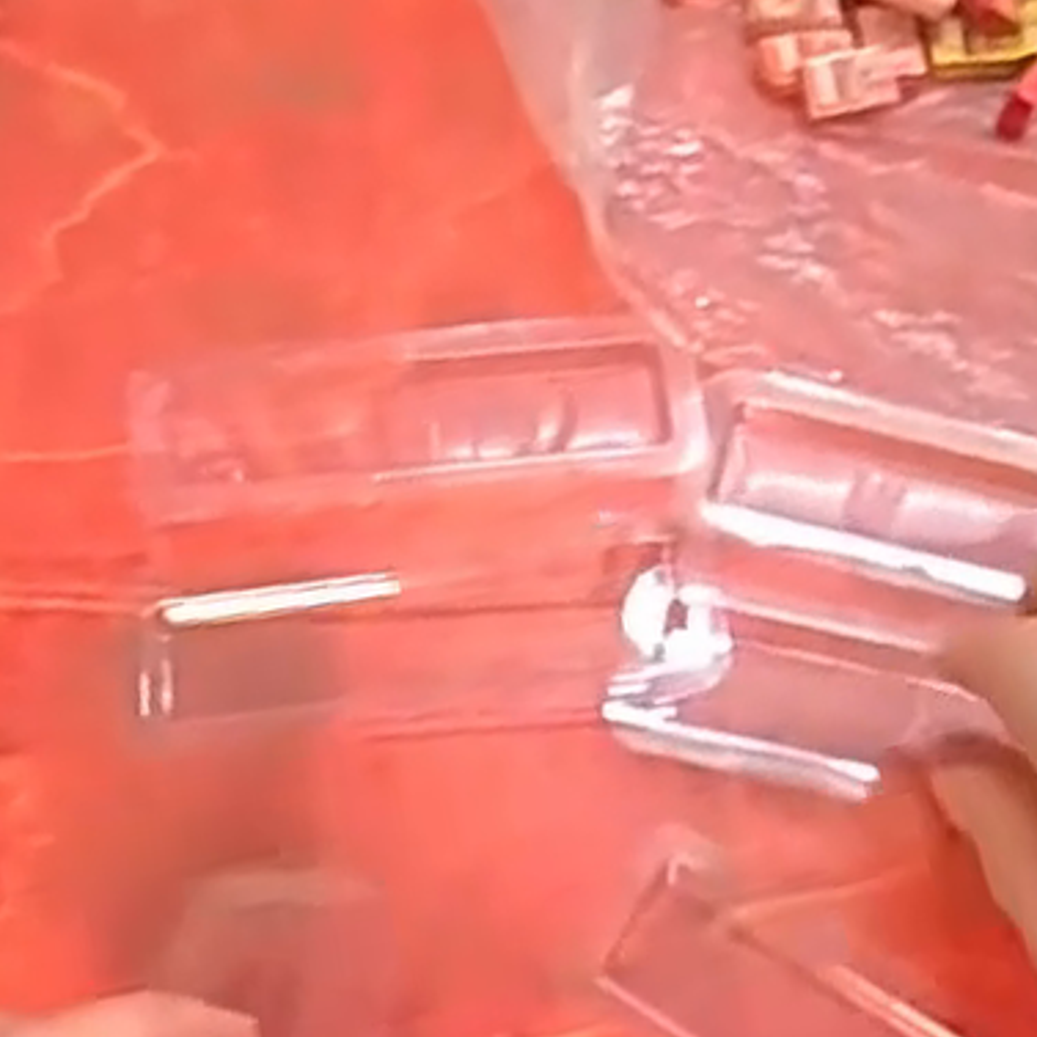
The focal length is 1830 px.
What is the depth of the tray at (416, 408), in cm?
44.9
